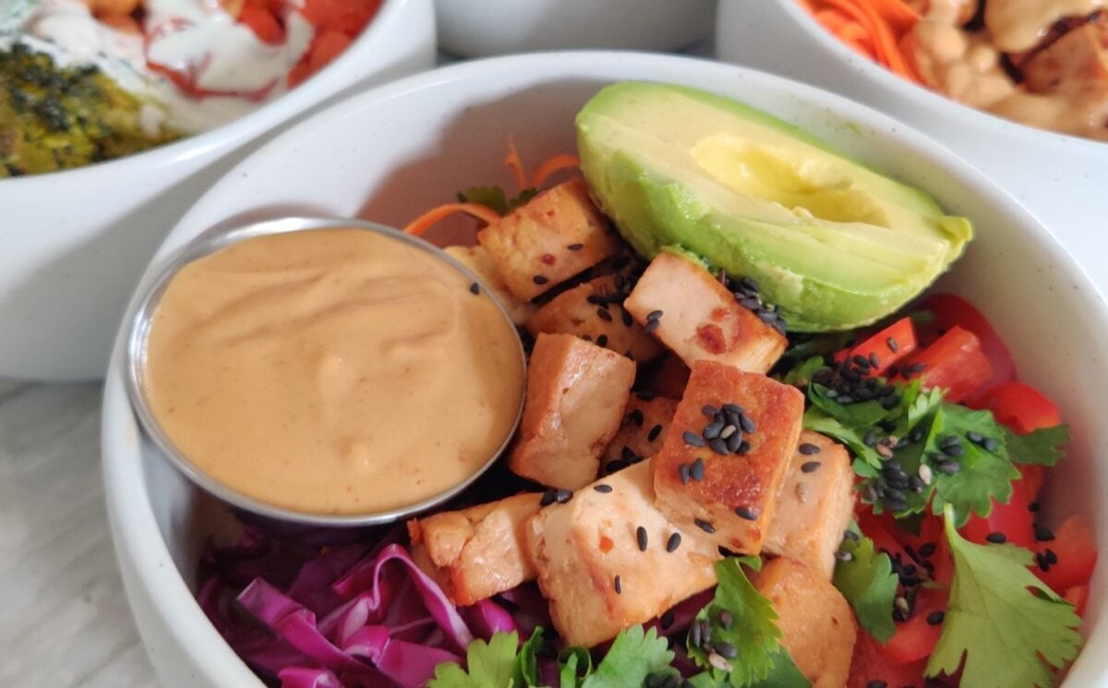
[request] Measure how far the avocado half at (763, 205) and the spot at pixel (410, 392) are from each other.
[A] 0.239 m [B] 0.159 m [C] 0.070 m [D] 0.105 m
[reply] C
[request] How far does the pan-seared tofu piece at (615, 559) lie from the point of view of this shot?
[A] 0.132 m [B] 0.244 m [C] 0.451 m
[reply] B
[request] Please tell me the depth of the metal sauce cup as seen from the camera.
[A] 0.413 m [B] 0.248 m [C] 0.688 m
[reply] B
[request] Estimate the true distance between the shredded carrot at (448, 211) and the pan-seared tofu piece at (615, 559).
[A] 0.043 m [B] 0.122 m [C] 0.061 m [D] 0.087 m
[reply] D
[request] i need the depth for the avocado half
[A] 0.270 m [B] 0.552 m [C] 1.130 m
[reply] A
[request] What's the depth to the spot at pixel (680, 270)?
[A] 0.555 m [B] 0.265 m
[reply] B
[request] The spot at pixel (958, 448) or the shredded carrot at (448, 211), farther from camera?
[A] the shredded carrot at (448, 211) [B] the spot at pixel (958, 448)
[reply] A
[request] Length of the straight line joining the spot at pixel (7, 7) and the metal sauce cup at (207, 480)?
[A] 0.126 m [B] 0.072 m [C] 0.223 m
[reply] A
